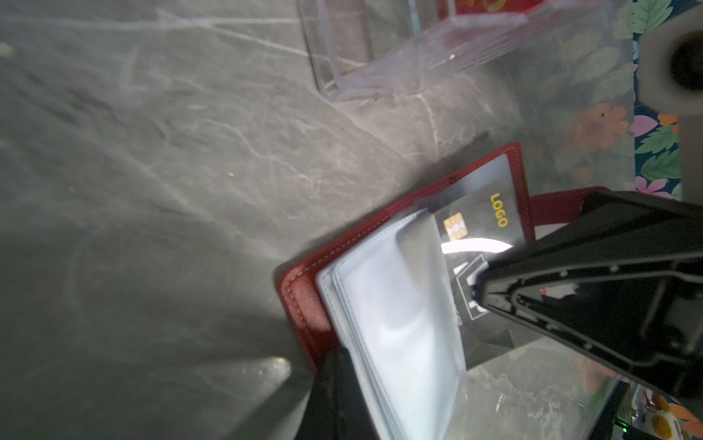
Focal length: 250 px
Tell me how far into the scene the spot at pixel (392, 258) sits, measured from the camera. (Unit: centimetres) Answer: 11 centimetres.
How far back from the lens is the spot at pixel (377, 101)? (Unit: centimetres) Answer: 11 centimetres.
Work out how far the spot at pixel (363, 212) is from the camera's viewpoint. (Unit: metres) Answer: 0.11 metres.
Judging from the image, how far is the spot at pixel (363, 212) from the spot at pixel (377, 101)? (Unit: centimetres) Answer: 5 centimetres.
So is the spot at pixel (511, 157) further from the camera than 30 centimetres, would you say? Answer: No.
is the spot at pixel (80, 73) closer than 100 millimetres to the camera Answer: Yes.
